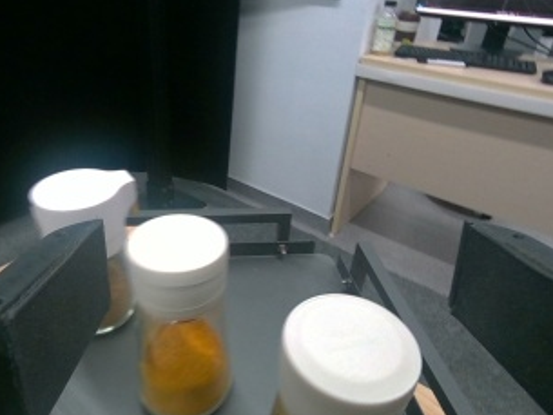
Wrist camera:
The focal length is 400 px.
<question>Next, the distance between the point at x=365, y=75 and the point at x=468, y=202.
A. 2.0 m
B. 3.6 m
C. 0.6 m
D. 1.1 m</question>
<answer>C</answer>
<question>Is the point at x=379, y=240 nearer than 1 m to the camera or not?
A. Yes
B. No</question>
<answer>B</answer>
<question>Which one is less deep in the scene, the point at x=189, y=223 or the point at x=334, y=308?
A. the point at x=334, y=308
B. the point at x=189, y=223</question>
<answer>A</answer>
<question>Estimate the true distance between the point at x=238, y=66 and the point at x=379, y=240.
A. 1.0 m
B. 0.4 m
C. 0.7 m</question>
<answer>A</answer>
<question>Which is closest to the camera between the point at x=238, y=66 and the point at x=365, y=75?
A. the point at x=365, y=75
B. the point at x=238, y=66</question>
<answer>A</answer>
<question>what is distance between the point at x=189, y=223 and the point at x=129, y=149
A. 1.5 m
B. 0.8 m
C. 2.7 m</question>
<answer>A</answer>
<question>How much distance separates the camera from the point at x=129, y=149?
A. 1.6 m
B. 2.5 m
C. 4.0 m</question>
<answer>A</answer>
